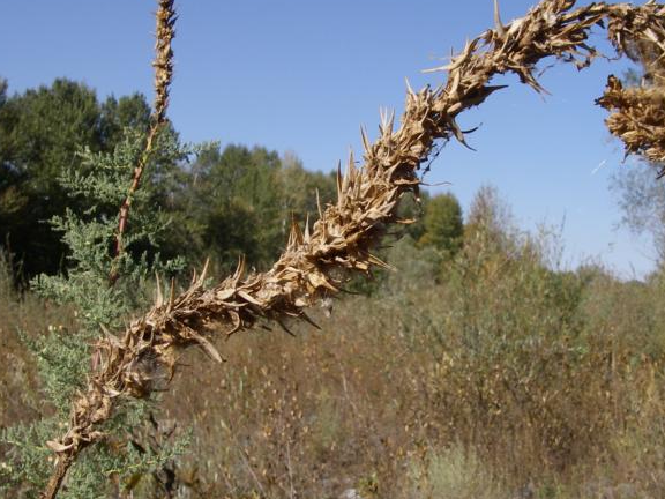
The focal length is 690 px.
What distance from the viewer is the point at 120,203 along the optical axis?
227 centimetres

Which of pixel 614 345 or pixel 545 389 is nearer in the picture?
pixel 545 389

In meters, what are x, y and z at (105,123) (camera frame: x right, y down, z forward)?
(-7.57, -4.24, 23.70)

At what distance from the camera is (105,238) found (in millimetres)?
2161

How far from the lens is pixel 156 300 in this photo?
1107mm

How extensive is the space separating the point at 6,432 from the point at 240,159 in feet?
110

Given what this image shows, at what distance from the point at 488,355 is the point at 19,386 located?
4.22 m

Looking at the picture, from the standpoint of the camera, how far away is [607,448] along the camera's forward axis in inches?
241

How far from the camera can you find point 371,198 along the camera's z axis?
3.42 feet

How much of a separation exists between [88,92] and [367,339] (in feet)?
64.7

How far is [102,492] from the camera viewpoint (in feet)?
6.08

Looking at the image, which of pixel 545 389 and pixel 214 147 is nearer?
pixel 214 147

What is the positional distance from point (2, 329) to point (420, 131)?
23.6 feet

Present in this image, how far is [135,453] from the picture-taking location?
198 centimetres

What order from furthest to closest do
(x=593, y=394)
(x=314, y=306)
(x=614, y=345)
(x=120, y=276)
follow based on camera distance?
1. (x=614, y=345)
2. (x=593, y=394)
3. (x=120, y=276)
4. (x=314, y=306)

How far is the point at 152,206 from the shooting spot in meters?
2.52

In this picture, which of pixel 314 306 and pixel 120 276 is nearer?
pixel 314 306

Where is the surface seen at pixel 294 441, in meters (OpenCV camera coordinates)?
(-0.24, 1.23, 4.48)

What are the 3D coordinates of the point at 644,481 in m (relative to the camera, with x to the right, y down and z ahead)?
(2.37, 1.75, 5.14)

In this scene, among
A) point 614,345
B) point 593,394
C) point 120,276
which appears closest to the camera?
point 120,276

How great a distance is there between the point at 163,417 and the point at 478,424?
2917mm

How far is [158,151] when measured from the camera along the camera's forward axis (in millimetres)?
2213

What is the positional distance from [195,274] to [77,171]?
1263mm
